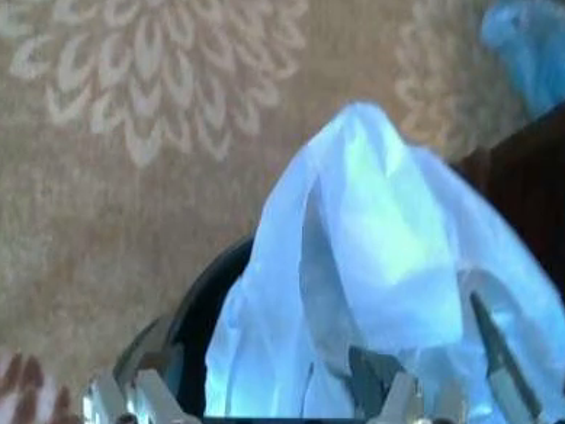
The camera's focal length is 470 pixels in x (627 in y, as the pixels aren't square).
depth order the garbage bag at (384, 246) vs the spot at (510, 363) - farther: The spot at (510, 363).
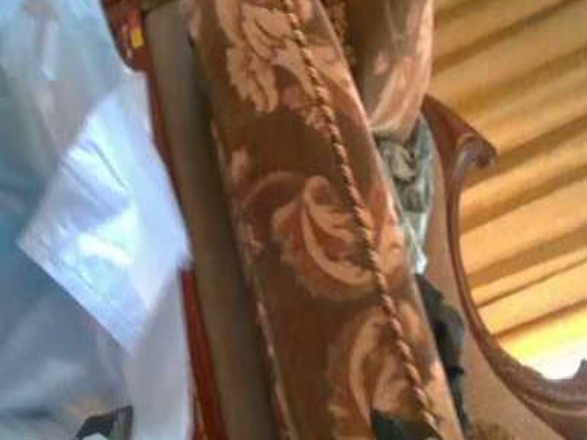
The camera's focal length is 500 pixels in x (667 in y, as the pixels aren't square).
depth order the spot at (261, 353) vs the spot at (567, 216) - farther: The spot at (567, 216).
